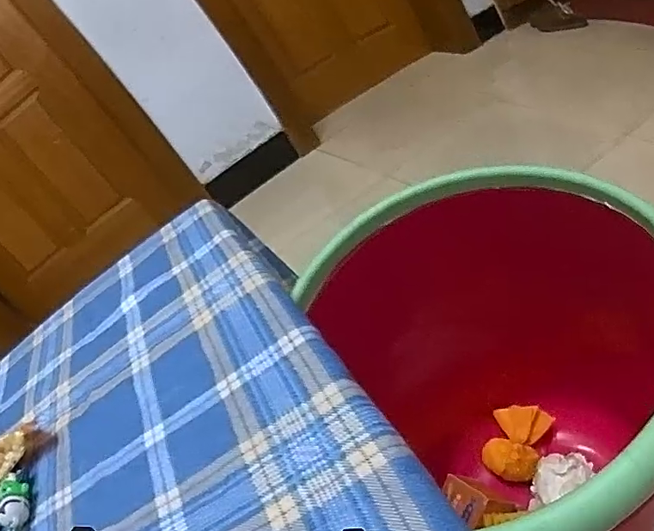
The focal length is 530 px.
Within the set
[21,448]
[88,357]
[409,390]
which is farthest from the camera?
[409,390]

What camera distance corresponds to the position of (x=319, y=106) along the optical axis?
2122 millimetres

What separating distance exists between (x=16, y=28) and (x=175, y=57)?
58.0 cm

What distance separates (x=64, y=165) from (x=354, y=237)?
5.731 feet

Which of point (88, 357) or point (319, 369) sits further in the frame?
point (88, 357)

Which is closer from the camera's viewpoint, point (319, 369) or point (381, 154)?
point (319, 369)

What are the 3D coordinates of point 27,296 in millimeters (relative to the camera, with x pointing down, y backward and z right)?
(76, -1886, -1178)

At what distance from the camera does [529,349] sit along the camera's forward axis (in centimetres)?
39.9

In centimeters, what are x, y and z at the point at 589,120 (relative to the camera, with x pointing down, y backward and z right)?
(-44.8, -135.1, 74.8)

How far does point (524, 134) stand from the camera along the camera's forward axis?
142.0 cm

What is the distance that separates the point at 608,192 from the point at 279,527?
0.238 meters

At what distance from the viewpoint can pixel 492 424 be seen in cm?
44.6

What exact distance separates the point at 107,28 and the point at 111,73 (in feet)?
0.506

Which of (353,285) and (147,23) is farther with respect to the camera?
(147,23)

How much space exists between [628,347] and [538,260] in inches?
3.34

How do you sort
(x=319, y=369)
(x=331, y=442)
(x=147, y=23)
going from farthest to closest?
1. (x=147, y=23)
2. (x=319, y=369)
3. (x=331, y=442)

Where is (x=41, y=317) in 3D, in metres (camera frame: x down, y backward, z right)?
(0.171, -1.936, -1.148)

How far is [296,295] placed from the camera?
0.330 meters

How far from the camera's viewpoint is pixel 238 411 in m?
0.236

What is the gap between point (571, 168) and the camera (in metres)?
1.216

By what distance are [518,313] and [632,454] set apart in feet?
0.763

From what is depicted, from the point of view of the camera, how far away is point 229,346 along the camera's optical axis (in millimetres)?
279

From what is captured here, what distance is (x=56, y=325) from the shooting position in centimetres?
42.5
